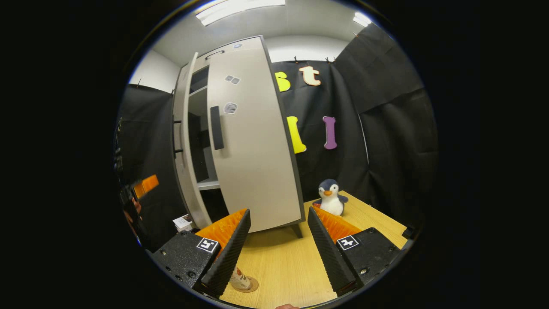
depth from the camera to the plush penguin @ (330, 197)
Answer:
Approximately 52.8 centimetres.
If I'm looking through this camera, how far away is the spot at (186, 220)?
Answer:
Approximately 50.3 centimetres.
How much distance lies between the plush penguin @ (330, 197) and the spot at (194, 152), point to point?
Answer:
Approximately 77.3 centimetres.
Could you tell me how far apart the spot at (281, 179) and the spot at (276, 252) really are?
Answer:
Approximately 32.9 centimetres.
